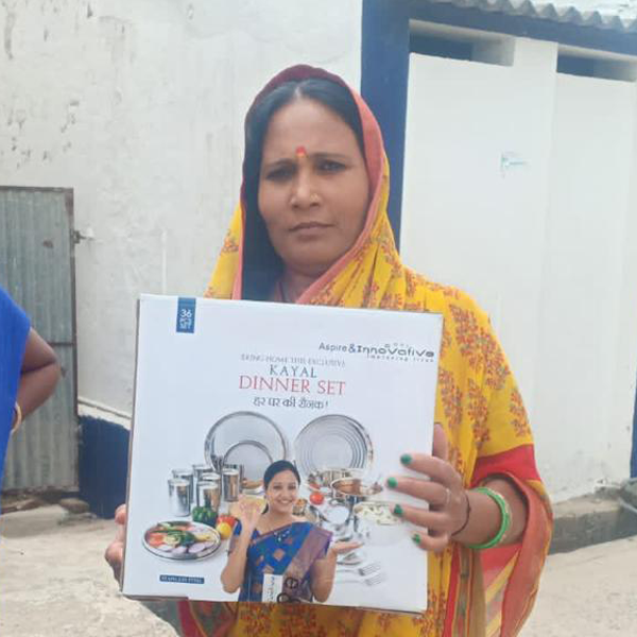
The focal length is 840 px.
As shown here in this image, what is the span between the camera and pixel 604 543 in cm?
480

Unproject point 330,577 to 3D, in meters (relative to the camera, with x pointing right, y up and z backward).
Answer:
(0.02, -0.35, -1.14)

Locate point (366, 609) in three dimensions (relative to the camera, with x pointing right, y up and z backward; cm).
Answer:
(7, -41, -119)

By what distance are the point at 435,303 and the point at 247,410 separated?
0.42m

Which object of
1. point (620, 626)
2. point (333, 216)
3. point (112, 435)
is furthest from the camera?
point (112, 435)

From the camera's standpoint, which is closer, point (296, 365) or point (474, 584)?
point (296, 365)

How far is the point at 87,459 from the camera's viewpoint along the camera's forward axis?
4973 mm

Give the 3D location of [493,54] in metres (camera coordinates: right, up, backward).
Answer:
(0.89, 1.34, -4.28)

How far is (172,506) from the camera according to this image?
114cm

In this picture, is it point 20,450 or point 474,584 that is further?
point 20,450

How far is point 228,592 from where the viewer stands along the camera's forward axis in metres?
1.14

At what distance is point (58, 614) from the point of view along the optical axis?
353 centimetres

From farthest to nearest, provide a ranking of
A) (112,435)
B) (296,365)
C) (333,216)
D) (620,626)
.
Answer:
(112,435)
(620,626)
(333,216)
(296,365)

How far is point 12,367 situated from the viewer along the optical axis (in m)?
1.97

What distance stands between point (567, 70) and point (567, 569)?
2.74 m

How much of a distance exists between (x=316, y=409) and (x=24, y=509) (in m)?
4.34

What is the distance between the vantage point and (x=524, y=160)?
4301 millimetres

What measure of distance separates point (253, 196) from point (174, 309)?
346 millimetres

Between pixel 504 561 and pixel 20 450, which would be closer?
pixel 504 561

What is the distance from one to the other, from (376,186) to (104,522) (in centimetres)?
398

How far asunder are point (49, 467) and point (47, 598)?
1408mm

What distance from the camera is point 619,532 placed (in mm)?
4855

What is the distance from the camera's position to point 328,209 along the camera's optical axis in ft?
4.39
